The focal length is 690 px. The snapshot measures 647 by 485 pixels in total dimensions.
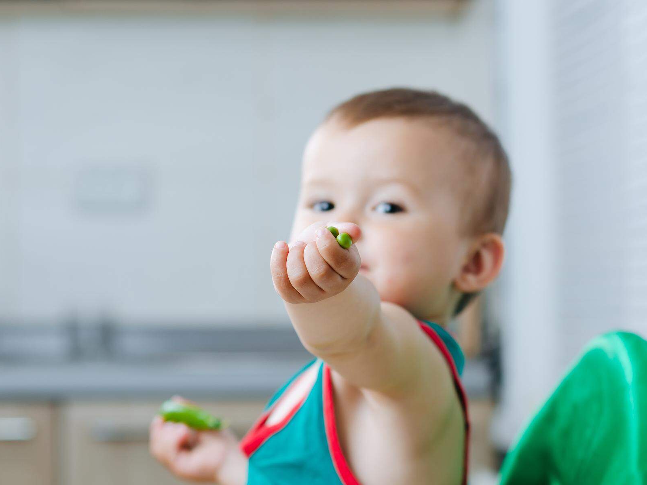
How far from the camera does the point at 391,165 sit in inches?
23.0

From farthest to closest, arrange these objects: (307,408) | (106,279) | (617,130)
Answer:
(106,279)
(617,130)
(307,408)

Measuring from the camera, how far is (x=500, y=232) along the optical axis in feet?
2.37

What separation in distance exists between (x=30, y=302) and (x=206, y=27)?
48.6 inches

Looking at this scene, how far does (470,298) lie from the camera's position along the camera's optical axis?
0.75m

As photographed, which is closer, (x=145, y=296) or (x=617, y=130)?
(x=617, y=130)

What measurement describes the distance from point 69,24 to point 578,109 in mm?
1900

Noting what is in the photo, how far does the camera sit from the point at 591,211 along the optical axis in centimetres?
171

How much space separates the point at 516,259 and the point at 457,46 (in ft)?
3.42

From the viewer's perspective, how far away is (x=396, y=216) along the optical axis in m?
0.58

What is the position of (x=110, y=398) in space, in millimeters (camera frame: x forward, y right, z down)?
(1962, -607, 445)

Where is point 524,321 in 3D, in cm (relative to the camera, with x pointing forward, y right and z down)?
(190, 56, 22)

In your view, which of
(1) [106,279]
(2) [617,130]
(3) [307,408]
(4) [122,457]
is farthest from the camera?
(1) [106,279]

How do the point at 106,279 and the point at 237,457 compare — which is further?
the point at 106,279

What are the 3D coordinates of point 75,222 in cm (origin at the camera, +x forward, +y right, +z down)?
(260, -94, -8)

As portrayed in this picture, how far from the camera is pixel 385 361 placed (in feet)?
1.53

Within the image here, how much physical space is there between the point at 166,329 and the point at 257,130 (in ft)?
2.70

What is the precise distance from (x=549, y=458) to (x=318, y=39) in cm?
225

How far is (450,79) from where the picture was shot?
2.59 metres

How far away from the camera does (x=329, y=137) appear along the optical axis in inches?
24.9

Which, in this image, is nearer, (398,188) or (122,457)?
(398,188)

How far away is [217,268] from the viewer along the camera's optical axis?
2.60 m

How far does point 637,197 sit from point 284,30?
158cm
